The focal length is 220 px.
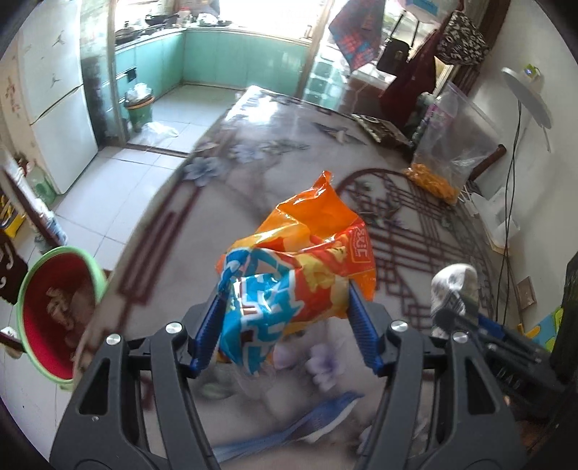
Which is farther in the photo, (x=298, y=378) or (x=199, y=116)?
(x=199, y=116)

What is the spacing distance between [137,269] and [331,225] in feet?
0.702

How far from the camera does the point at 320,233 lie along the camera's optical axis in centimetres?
12.8

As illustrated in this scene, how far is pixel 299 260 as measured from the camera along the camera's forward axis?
10.1 cm

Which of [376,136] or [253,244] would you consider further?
[376,136]

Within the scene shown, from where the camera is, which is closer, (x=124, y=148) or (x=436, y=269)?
(x=436, y=269)

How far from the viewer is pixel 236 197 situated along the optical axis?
0.298 m

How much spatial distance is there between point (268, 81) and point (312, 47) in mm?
1625

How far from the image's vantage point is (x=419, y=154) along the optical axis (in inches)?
16.88

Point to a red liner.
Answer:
(54, 315)

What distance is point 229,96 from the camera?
2.084 m

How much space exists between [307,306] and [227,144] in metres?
0.342

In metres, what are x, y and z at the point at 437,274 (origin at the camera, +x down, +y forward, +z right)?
(0.044, 0.168, 0.139)

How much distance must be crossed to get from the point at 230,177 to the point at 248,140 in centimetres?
10.6

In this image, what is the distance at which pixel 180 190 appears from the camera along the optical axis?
28.1 cm

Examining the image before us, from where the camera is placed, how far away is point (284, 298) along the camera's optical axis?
0.292 feet

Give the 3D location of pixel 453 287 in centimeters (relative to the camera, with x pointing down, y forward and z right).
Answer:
(5.2, 14.5, 14.2)

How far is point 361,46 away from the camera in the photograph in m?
0.686
